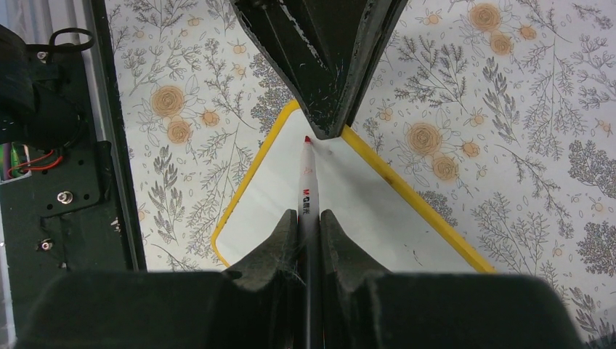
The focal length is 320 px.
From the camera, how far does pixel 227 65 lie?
0.378 m

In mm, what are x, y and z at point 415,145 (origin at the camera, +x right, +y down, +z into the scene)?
(121, -37, 363)

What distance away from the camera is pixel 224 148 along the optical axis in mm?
361

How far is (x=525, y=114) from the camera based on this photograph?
0.370 meters

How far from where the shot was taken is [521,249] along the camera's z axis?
0.344 meters

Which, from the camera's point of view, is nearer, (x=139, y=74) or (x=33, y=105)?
(x=33, y=105)

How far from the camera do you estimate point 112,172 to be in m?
0.355

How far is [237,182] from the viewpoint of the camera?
0.354 m

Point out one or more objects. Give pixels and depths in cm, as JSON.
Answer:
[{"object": "red-tipped marker pen", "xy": [308, 174], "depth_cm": 15.8}]

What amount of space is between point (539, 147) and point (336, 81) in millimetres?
336

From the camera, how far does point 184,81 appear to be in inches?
14.74

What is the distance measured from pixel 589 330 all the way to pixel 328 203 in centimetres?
17.3

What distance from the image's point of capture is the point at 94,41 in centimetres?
38.0

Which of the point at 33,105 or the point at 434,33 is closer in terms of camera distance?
the point at 33,105

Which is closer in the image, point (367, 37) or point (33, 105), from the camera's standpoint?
point (367, 37)

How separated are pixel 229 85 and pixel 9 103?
0.197 metres

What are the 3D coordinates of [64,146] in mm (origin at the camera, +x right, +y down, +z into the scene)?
(-274, -35, 345)

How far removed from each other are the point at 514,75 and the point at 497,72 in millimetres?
21
